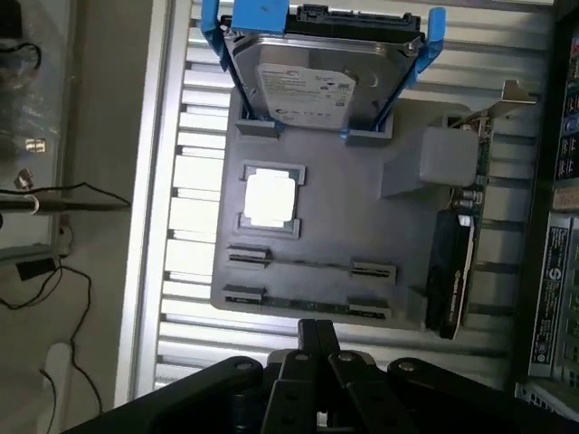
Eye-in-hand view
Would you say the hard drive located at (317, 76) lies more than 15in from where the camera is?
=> No
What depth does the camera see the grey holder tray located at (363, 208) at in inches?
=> 12.6in or so.
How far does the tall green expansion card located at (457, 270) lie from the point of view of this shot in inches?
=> I'd say 9.7in.
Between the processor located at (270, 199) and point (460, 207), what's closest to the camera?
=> It's point (460, 207).
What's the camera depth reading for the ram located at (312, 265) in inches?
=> Around 12.4in.
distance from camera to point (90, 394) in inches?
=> The depth is 47.5in.
